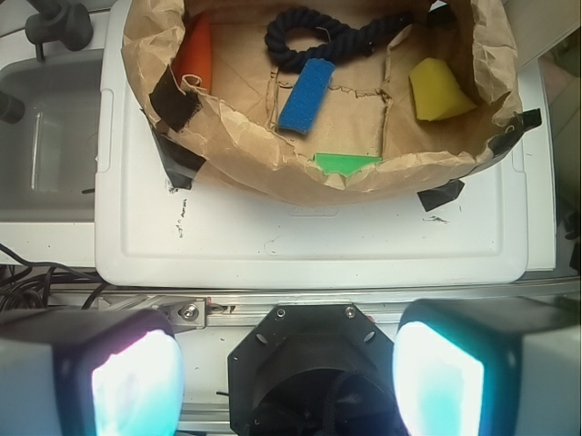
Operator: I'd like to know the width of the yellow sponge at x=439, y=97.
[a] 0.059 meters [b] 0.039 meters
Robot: b
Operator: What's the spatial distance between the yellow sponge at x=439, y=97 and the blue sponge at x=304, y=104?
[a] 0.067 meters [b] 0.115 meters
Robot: b
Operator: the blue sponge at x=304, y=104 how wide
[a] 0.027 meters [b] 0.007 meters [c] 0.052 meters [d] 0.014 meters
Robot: a
